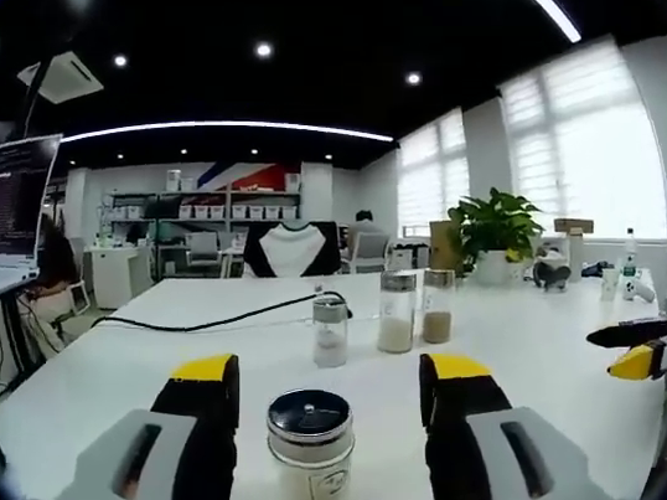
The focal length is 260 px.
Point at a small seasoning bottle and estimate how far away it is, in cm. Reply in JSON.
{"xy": [330, 313], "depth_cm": 32.5}
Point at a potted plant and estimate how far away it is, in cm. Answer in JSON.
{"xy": [495, 226], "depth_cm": 79.1}
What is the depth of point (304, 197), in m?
5.205
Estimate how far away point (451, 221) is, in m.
1.025
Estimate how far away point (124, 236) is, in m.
3.993
